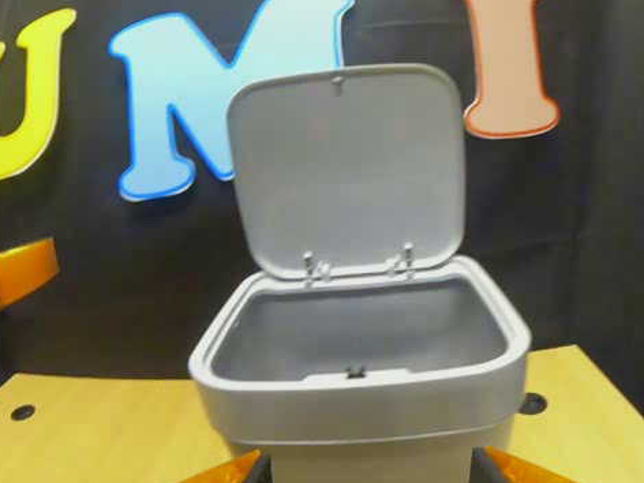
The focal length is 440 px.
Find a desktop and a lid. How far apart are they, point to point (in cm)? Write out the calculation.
Desktop: at (62, 453), depth: about 48.8 cm
Lid: at (348, 173), depth: about 35.5 cm
Difference across the image: about 59.7 cm
Depth difference = 48.8 - 35.5 = 13.3 cm
Distance = sqrt(difference across the image^2 + depth difference^2) = sqrt(59.7^2 + 13.3^2) = 61.2 cm
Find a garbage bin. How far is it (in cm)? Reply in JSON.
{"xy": [362, 411], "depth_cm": 23.0}
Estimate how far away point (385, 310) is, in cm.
41.2
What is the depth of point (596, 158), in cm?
59.2
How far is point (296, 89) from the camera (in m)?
0.315
